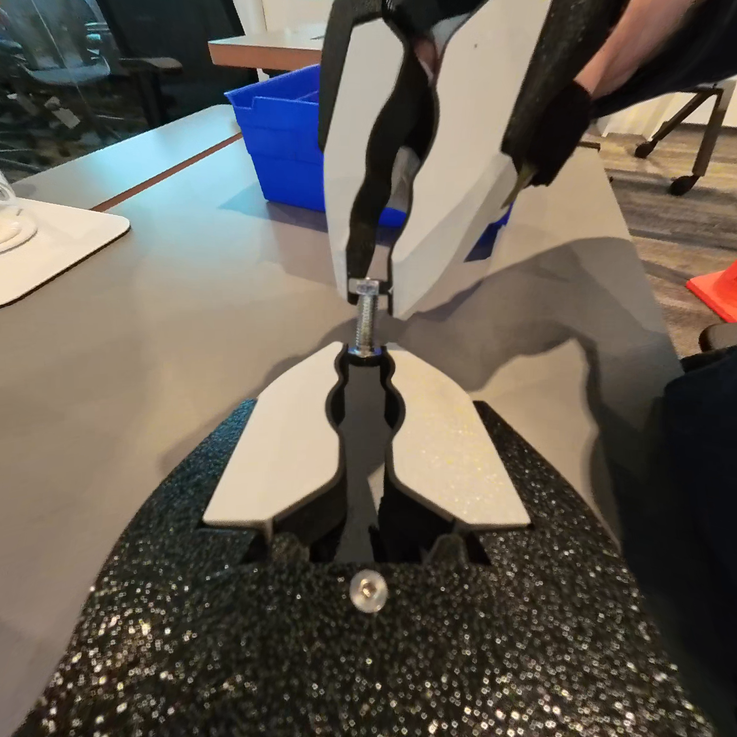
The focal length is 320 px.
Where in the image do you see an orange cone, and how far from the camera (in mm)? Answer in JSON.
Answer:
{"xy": [720, 289], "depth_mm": 1271}

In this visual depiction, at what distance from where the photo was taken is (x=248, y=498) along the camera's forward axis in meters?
0.067

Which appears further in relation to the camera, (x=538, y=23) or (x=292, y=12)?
(x=292, y=12)

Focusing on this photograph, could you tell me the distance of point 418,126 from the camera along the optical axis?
119 millimetres

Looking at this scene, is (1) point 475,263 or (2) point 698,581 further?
(1) point 475,263

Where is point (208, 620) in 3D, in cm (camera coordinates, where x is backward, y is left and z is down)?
(-4.6, 2.3, 3.6)

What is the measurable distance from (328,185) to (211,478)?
0.107m

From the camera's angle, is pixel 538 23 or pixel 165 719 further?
pixel 538 23

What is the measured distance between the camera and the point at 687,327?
3.992 feet

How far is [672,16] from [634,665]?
208mm

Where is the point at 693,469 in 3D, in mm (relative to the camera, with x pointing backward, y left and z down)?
(-168, -169, 52)

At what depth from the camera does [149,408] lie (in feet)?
0.663

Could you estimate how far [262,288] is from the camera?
0.929ft

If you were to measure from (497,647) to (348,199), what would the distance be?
4.87 inches

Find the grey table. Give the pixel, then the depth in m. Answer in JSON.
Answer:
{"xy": [150, 339], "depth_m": 0.241}

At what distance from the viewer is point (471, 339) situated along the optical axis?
0.248 metres

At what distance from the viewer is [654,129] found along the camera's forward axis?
8.882ft

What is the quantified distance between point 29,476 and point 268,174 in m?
0.345

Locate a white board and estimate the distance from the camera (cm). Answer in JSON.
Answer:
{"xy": [47, 252], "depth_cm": 30.6}

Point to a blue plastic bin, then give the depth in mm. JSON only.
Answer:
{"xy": [289, 146], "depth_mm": 323}

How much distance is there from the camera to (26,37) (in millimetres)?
2159
